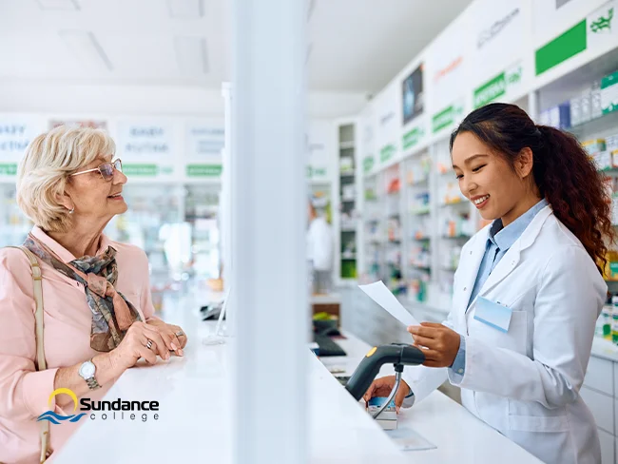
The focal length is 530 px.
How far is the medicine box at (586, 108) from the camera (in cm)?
295.5
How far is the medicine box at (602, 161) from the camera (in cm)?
284.9
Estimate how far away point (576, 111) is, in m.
3.033
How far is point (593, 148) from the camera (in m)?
2.938
